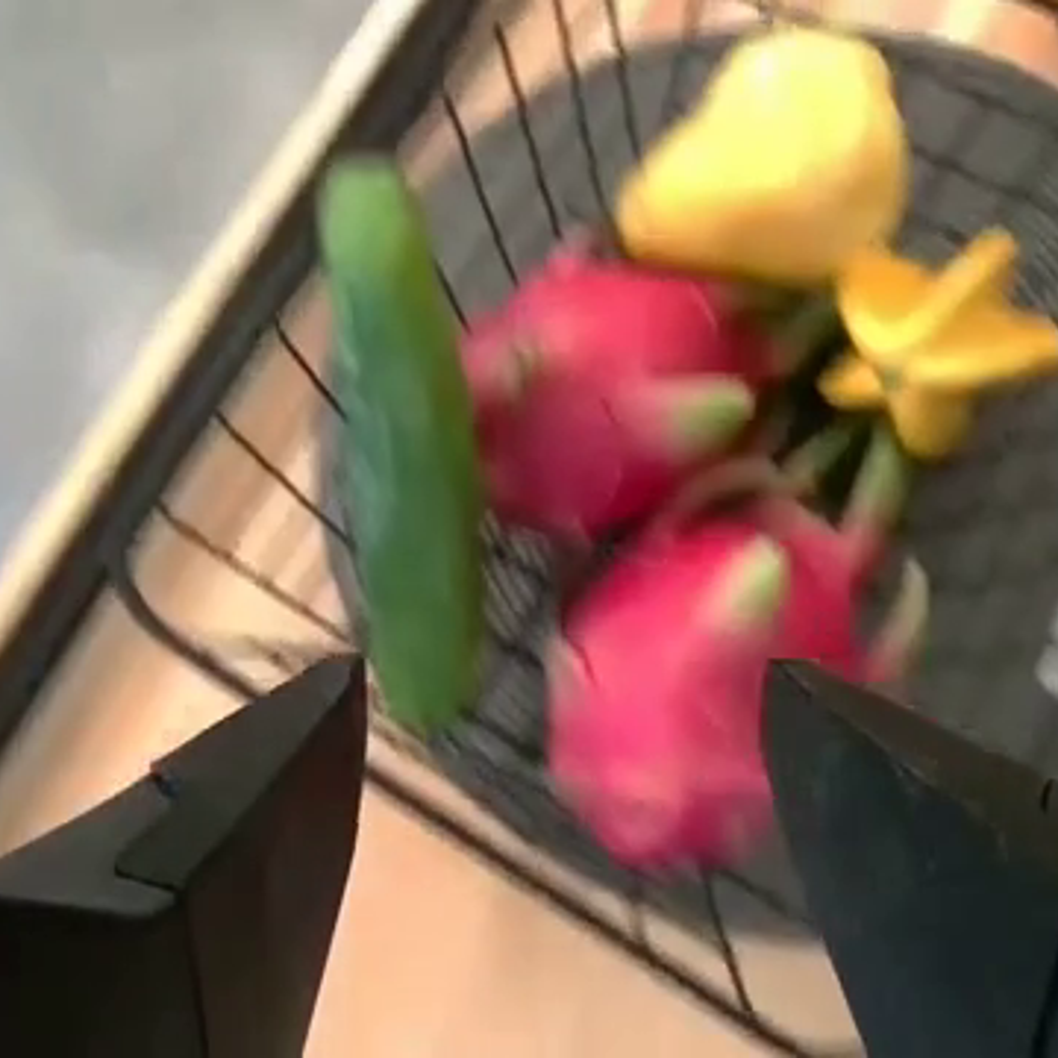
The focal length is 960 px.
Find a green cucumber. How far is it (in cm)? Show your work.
Location: (404, 442)
Edge pixels: (370, 157), (438, 729)
Span in the image = √((438 − 370)² + (729 − 157)²) = 576 px
Real span ≈ 17.4 cm
Distance from the camera = focal length × real span / span in the image = 960 × 17.4 / 576 = 29.0 cm
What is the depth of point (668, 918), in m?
0.332
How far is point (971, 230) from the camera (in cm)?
38.5
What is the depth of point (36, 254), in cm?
153.3
